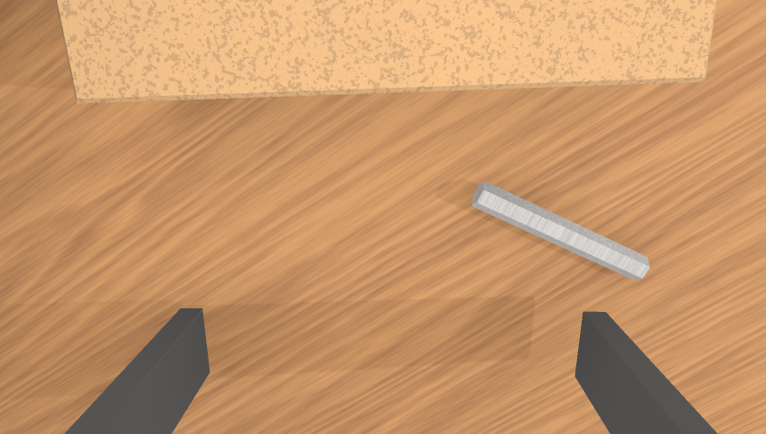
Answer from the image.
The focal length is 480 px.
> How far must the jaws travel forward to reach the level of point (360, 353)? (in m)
0.006 m ahead.
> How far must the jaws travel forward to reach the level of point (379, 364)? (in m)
0.006 m ahead.
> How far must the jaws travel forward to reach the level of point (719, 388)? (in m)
0.011 m ahead.
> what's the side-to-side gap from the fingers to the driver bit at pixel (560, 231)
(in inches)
Close to 1.7 in right.
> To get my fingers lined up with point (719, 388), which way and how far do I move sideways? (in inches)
Around 3.9 in right.
